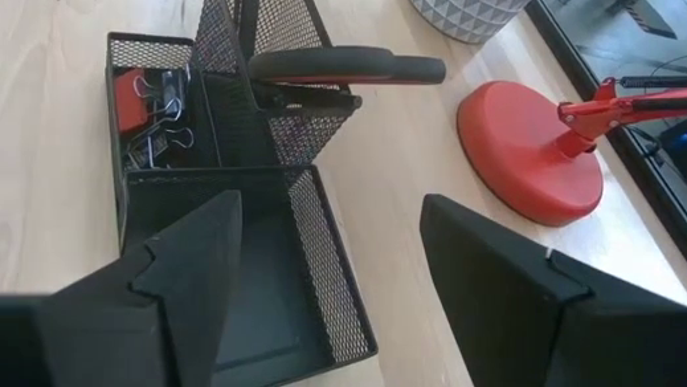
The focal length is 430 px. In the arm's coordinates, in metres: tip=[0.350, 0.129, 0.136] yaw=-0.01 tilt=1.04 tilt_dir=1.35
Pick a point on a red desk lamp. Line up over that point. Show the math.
Red desk lamp: pixel (527, 137)
Going straight down, the gripper lands at: (218, 347)
Gap right in the picture ≈ 0.255 m
Gap up in the picture ≈ 0.188 m
Picture right, in the arm's axes = (cos(yaw), sin(yaw)) = (cos(-0.01), sin(-0.01)) = (1.000, -0.010)
Picture up, in the arm's axes = (-sin(yaw), cos(yaw)) = (0.010, 1.000)
Move = gap right × picture right + gap up × picture up = 0.255 × (1.000, -0.010) + 0.188 × (0.010, 1.000) = (0.257, 0.185) m
Goal = tip + move = (0.350, 0.129) + (0.257, 0.185) = (0.607, 0.314) m
Length of the move = √(0.257² + 0.185²) = 0.317 m
Lined up before moving (within 0.02 m)? 0.317 ≥ 0.02, so no
